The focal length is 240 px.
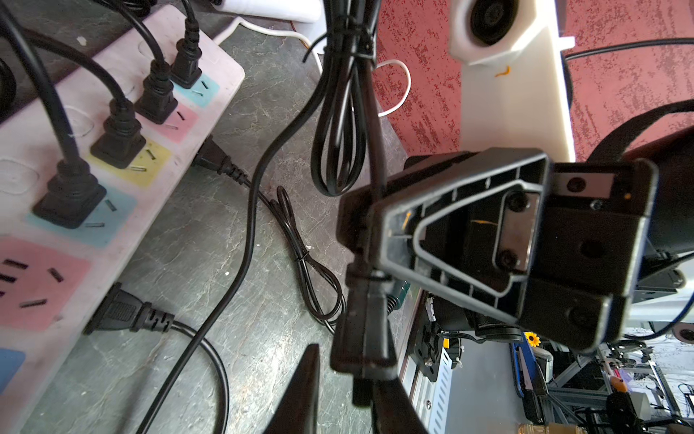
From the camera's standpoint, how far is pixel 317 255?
0.947ft

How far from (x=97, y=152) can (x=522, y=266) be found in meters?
0.232

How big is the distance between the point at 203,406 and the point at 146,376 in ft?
0.142

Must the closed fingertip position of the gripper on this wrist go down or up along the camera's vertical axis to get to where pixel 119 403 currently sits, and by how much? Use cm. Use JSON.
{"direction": "down", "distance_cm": 5.5}

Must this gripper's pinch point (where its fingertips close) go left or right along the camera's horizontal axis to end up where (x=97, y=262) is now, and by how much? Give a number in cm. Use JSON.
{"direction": "left", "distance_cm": 13.8}

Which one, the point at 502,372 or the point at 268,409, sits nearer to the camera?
the point at 268,409

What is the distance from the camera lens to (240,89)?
11.10 inches

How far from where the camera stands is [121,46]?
0.178 m

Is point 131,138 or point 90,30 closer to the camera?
point 131,138

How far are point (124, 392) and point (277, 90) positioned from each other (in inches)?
12.42

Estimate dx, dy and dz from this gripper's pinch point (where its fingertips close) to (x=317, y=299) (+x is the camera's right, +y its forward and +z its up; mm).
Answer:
(-30, 174, -37)

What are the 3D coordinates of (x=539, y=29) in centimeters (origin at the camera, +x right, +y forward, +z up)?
(7.9, 9.8, 7.0)

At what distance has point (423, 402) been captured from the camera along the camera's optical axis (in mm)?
337

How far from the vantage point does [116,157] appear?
15.1cm

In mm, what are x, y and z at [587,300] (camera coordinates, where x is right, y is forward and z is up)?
(86, 86, -28)

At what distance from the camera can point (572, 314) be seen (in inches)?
3.49

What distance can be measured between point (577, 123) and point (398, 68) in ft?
1.203

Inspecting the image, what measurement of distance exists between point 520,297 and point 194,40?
25.2 cm

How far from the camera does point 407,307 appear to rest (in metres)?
0.376

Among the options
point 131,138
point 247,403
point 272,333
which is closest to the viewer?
point 131,138

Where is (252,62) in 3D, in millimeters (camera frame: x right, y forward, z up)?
(-117, 309, 182)

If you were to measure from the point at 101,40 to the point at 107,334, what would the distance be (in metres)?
0.213

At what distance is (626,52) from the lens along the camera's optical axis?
39.8 centimetres

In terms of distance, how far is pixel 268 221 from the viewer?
0.256 meters

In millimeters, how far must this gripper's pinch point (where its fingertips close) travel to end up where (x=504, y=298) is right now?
67

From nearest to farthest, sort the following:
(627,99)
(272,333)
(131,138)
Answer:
(131,138) < (272,333) < (627,99)

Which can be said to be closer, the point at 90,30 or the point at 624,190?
the point at 624,190
